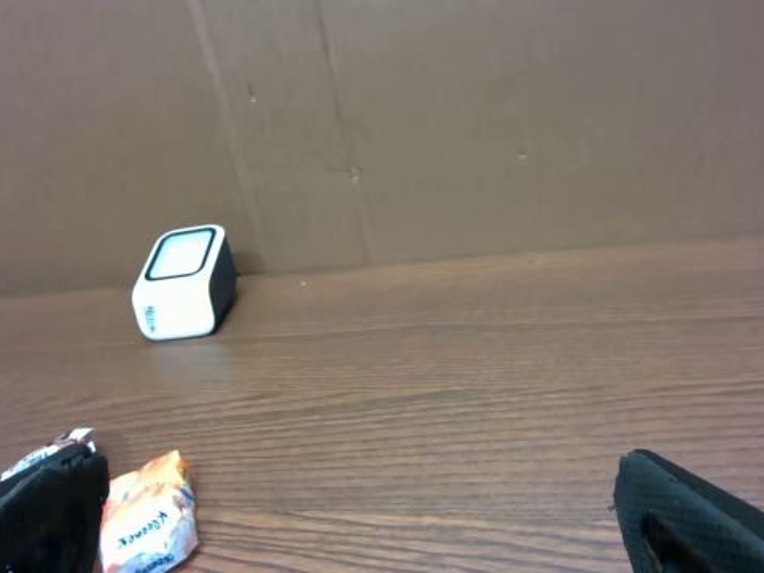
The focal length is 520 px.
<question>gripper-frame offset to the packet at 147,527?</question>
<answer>left 13 cm, down 18 cm, forward 14 cm</answer>
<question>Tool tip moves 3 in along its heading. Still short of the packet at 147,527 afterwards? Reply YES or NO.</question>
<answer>YES</answer>
